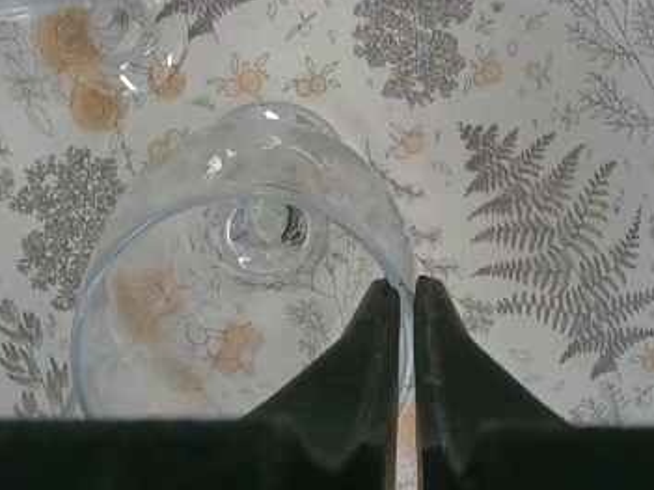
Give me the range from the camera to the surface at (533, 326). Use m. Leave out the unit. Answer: 0.390
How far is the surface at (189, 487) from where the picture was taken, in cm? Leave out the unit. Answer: 3.3
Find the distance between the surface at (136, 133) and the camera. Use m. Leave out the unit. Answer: 0.404
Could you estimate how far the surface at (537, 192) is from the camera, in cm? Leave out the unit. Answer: 39.2
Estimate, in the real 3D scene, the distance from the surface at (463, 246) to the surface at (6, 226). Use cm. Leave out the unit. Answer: 24.2
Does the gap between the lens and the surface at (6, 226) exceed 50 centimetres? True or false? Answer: false
